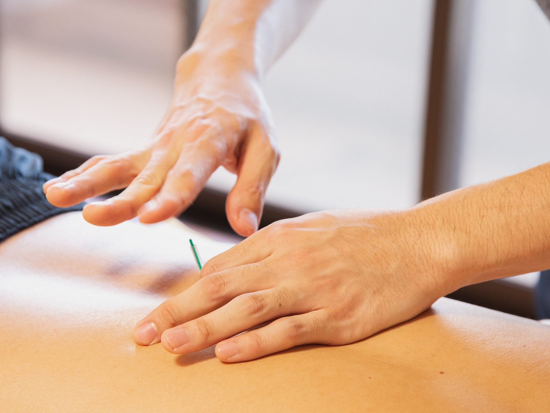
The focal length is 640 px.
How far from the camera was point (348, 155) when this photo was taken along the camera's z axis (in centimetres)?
263

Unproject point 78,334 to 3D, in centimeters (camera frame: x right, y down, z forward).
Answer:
(-26, 17, 84)

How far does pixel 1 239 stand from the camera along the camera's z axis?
41.7 inches

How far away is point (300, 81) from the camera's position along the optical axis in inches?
104

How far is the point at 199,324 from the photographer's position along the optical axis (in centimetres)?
79

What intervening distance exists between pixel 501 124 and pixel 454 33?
0.36m

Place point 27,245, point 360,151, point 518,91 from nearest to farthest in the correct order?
point 27,245 → point 518,91 → point 360,151

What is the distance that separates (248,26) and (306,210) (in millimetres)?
1415

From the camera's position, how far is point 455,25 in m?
2.11

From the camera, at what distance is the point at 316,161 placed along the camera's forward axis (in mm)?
2727

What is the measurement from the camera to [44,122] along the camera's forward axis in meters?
3.36

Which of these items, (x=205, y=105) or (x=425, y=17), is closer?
(x=205, y=105)

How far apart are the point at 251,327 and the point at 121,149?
241cm

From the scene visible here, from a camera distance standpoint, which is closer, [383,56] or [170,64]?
[383,56]

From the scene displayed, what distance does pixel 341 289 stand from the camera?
0.84 m

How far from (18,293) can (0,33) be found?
282cm

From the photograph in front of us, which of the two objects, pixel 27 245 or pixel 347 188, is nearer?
pixel 27 245

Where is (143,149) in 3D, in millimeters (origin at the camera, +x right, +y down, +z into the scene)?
(-223, -96, 1082)

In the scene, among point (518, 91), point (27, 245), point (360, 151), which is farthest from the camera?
point (360, 151)

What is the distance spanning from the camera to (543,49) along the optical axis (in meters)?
2.09

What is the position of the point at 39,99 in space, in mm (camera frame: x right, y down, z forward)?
(-1236, -560, 3348)

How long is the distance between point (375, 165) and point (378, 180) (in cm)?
6

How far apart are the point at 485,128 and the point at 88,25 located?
1.91 metres
